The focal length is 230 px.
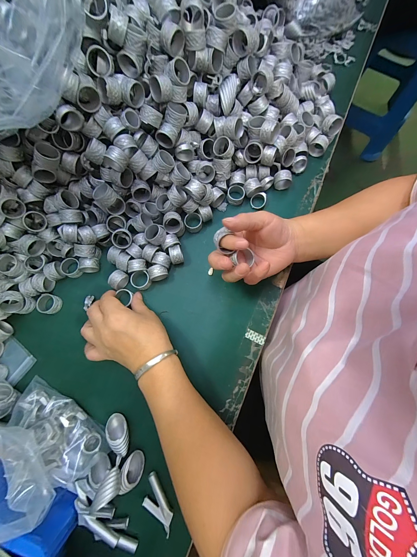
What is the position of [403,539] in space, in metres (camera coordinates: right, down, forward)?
(0.087, 0.116, 0.100)

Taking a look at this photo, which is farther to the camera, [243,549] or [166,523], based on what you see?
[166,523]

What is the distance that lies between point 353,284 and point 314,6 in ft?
1.60

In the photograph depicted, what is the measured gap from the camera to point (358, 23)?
0.41 m

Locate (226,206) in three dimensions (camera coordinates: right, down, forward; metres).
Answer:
(0.030, -0.119, 0.371)

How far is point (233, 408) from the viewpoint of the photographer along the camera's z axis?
11.88 inches

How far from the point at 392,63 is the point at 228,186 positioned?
3.852ft

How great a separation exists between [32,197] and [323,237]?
0.39 meters

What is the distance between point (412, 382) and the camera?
13.8 cm

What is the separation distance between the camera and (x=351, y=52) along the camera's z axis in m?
0.41

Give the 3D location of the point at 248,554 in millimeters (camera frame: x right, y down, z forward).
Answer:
(29, 202, 165)

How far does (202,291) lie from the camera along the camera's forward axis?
341mm

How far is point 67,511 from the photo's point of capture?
26.4 centimetres

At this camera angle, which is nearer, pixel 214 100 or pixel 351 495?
pixel 351 495

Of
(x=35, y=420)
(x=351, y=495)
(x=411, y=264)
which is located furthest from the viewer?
(x=35, y=420)

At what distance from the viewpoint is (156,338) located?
263 mm

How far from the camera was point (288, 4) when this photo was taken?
1.269ft

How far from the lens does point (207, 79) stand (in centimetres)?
31.3

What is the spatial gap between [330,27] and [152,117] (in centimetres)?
39.2

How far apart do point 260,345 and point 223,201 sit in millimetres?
232

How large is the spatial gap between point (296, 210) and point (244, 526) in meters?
0.38

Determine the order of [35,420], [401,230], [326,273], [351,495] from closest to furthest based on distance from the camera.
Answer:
[351,495] → [401,230] → [326,273] → [35,420]

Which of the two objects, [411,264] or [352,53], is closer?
[411,264]
